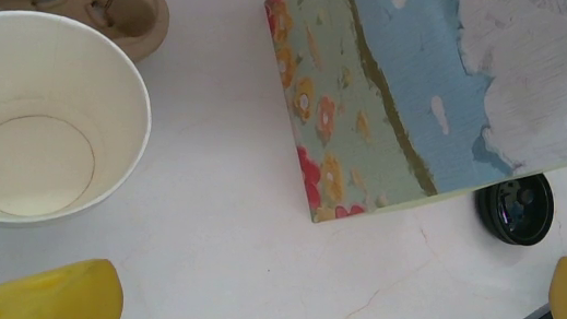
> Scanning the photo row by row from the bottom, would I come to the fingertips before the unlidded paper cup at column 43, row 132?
Yes.
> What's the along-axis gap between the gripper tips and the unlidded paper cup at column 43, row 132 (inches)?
I'd say 6 in.
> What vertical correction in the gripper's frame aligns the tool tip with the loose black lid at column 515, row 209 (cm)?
You'd move 23 cm down.
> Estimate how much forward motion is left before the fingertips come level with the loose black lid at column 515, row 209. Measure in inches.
Approx. 13 in.
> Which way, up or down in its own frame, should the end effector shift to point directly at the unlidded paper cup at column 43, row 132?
Go down.
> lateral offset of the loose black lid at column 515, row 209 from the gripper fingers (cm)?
Close to 21 cm right.
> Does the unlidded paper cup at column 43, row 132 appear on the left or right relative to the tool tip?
left
